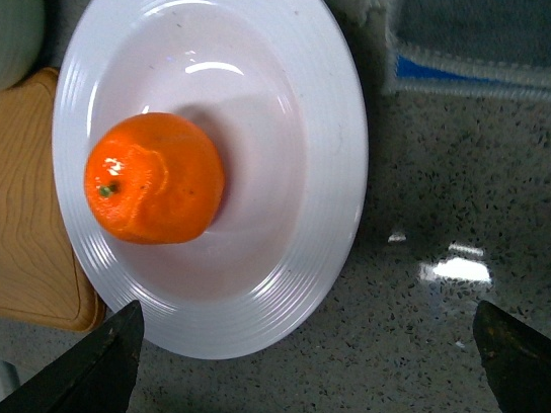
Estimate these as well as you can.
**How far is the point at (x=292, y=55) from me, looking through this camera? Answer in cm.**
17.7 cm

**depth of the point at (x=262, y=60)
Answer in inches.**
7.8 in

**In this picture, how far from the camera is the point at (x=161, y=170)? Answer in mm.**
189 mm

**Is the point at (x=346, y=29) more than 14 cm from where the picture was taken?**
yes

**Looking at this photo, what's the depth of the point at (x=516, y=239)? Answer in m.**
0.166 m

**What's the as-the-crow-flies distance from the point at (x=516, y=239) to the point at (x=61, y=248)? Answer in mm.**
304 mm

